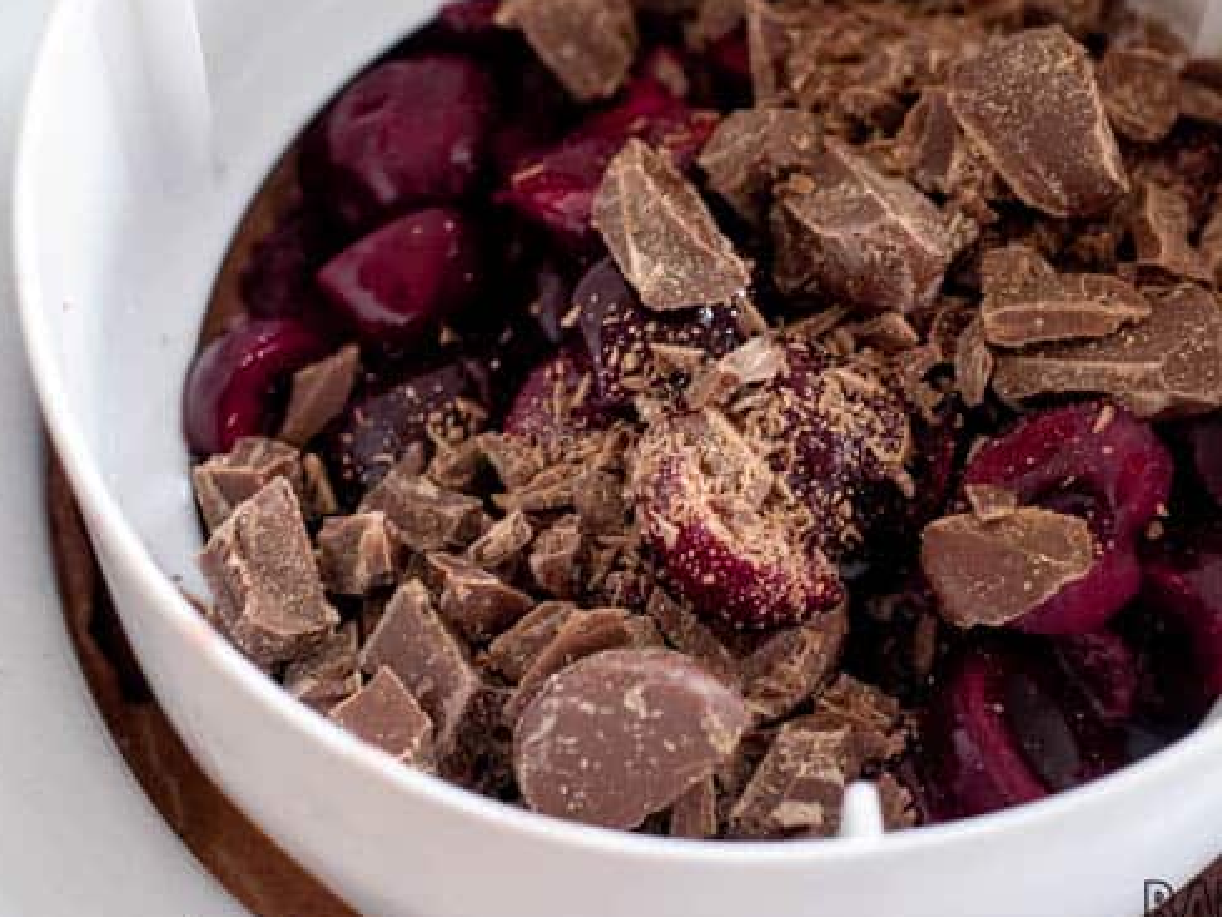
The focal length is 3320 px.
measured distance the chopped chocolate chunk at [624, 735] to the halved cherry at [244, 382] - 0.066 metres
gripper opening for the dark red cherry at [1090, 489] - 0.020 metres
3D distance between the dark red cherry at [1090, 489] and the milk chocolate piece at [1135, 359] - 0.015 metres
max dimension of the chopped chocolate chunk at [624, 735] - 0.021 metres
